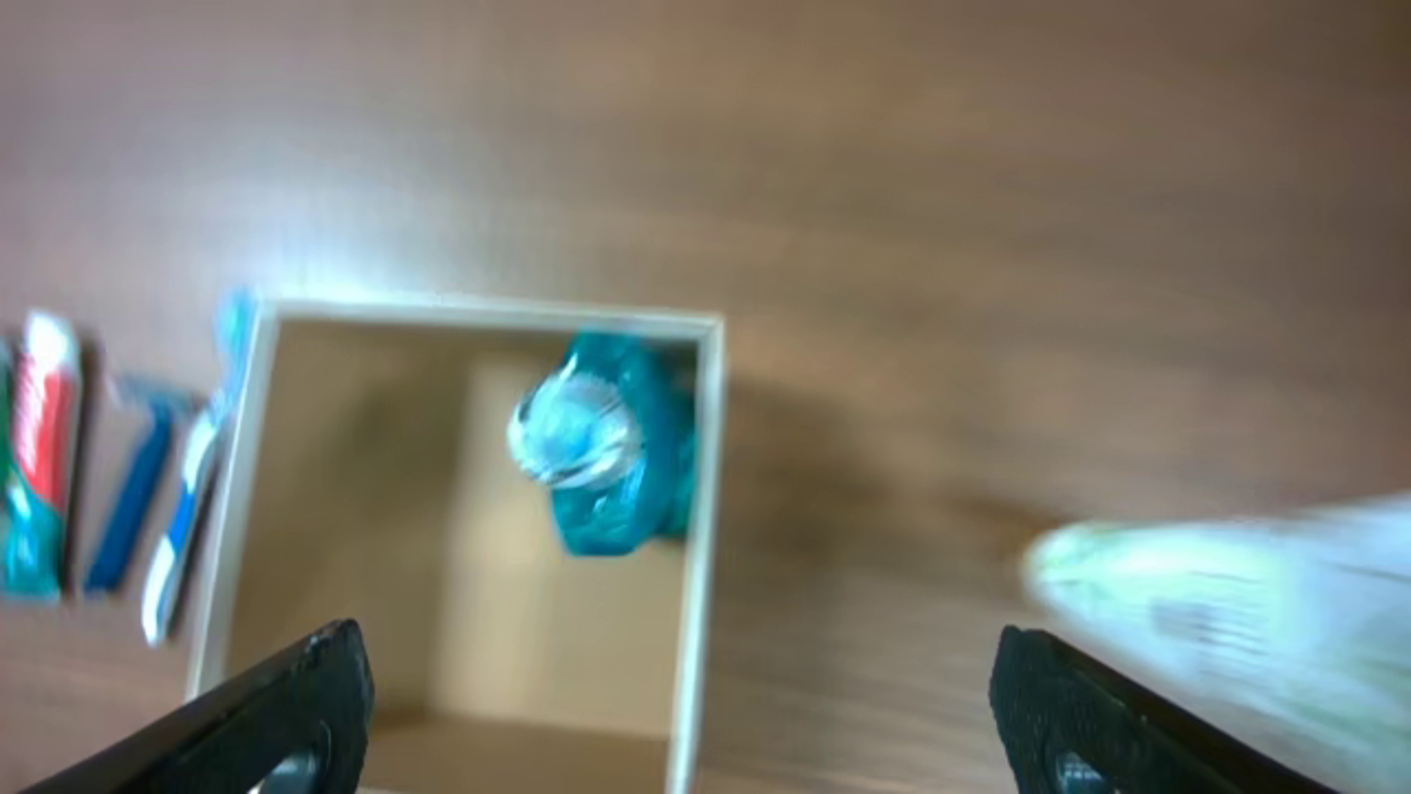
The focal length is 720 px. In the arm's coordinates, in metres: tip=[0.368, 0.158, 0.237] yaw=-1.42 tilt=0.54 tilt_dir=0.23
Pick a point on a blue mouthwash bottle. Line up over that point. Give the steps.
Blue mouthwash bottle: at (600, 422)
Spot straight below the gripper: (725, 524)
Error right in the image ≈ -0.028 m
Error up in the image ≈ 0.037 m
Image right, in the arm's axes = (cos(yaw), sin(yaw)) = (cos(-1.42), sin(-1.42)) = (0.150, -0.989)
Image up, in the arm's axes = (-sin(yaw), cos(yaw)) = (0.989, 0.150)
Move = error right * image right + error up * image up = -0.028 * (0.150, -0.989) + 0.037 * (0.989, 0.150) = (0.032, 0.033) m
New position = tip + move = (0.368, 0.158) + (0.032, 0.033) = (0.400, 0.191) m
Distance to move = sqrt(0.032^2 + 0.033^2) = 0.046 m
Lined up already (within 0.02 m)? 0.046 >= 0.02, so no
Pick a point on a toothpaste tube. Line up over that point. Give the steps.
Toothpaste tube: at (47, 367)
Spot straight below the gripper: (725, 524)
Error right in the image ≈ -0.360 m
Error up in the image ≈ 0.078 m
Image right, in the arm's axes = (cos(yaw), sin(yaw)) = (cos(-1.42), sin(-1.42)) = (0.150, -0.989)
Image up, in the arm's axes = (-sin(yaw), cos(yaw)) = (0.989, 0.150)
Move = error right * image right + error up * image up = -0.360 * (0.150, -0.989) + 0.078 * (0.989, 0.150) = (0.023, 0.368) m
New position = tip + move = (0.368, 0.158) + (0.023, 0.368) = (0.391, 0.526) m
Distance to move = sqrt(0.023^2 + 0.368^2) = 0.369 m
Lined up already (within 0.02 m)? 0.369 >= 0.02, so no
